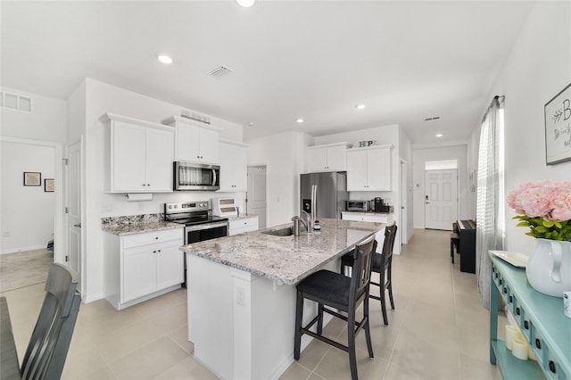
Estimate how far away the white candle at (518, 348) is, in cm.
160.9
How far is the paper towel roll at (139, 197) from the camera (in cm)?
325.0
